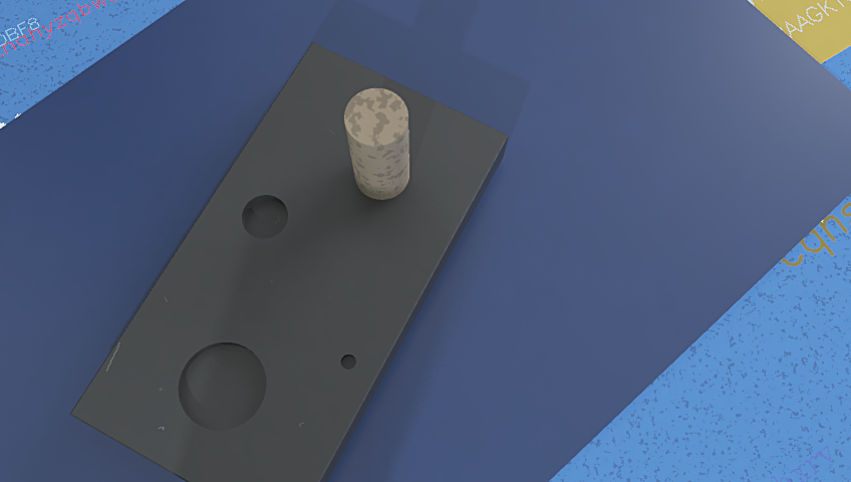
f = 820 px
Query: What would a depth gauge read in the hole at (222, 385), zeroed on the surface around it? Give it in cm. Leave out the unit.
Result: 0.4
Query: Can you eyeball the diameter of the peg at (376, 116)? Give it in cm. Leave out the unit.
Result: 2.0
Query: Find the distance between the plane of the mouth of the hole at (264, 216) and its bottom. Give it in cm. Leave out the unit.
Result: 0.6
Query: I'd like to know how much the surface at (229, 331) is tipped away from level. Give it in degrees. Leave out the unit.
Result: 0
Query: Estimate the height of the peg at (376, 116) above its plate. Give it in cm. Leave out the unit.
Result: 4.7
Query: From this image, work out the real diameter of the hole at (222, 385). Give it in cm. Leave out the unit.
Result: 3.0
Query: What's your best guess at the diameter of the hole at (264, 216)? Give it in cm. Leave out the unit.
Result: 1.7
